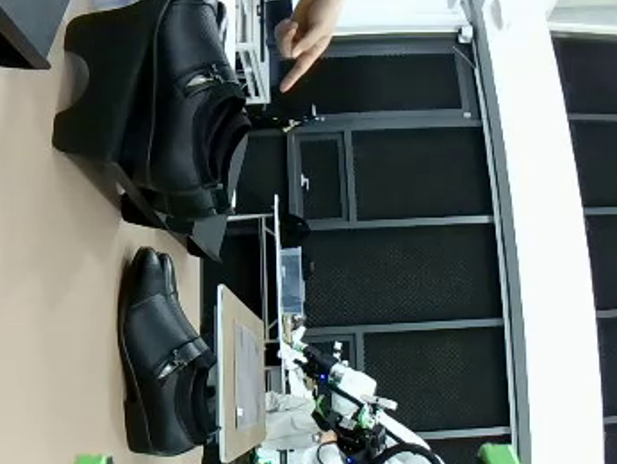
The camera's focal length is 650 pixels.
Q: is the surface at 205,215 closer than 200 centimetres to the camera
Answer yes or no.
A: Yes.
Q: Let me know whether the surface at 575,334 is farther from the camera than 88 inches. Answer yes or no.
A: Yes.
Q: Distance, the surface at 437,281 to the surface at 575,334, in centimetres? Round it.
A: Around 111 centimetres.
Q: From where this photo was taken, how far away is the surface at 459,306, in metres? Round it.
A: Around 4.64 metres.
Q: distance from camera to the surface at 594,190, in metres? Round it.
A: Around 4.43 metres.
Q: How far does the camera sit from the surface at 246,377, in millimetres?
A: Around 2392 millimetres.
